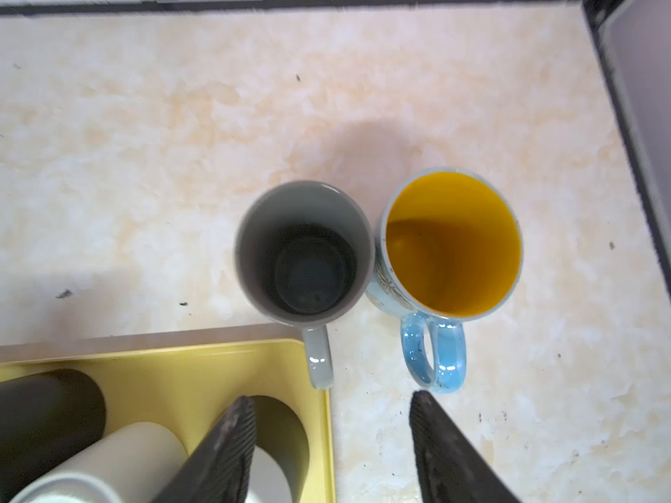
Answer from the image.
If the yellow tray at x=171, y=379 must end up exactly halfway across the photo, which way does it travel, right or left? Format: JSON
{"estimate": "right"}
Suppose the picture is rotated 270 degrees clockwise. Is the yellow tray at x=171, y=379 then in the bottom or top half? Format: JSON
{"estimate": "bottom"}
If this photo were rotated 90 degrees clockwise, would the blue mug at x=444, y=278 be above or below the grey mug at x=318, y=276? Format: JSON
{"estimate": "below"}
